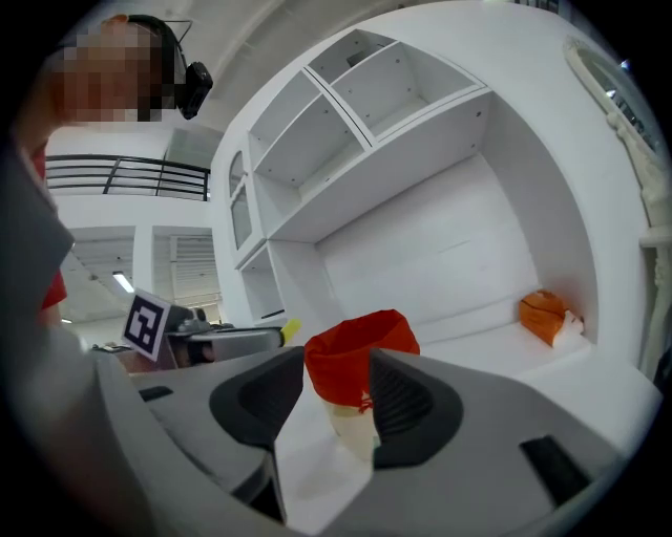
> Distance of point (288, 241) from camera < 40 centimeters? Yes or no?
no
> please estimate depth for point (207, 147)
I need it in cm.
about 199.5 centimeters
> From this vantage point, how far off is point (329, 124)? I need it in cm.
about 41.9 centimeters
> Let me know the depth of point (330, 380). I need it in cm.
about 16.4 centimeters
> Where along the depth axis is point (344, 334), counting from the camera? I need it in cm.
about 29.8 centimeters
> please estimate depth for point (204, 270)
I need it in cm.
about 271.3 centimeters
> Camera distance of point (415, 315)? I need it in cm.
about 43.3 centimeters
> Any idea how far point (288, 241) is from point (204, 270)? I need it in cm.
about 337.6 centimeters
